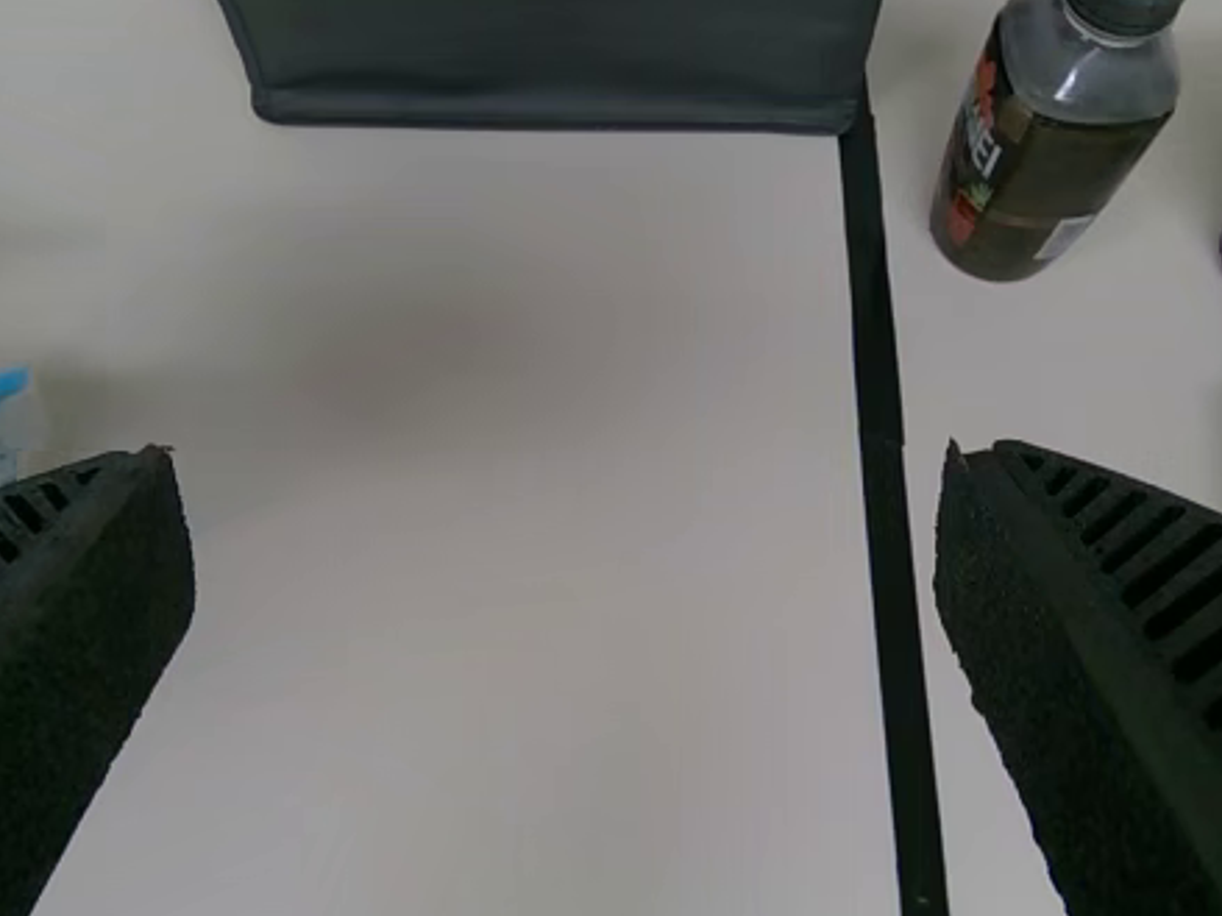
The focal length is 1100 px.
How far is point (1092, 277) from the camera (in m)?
0.514
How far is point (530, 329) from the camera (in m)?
0.496
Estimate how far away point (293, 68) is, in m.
0.515
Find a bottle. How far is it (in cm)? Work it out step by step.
Pixel: (1070, 98)
Edges: (977, 64), (1156, 133)
Span in pixels = sqrt((1156 - 977)^2 + (133 - 64)^2) = 192 px
Physical span: about 7.2 cm
Distance from the camera = focal length * physical span / span in pixels = 1100 * 7.2 / 192 = 41.2 cm
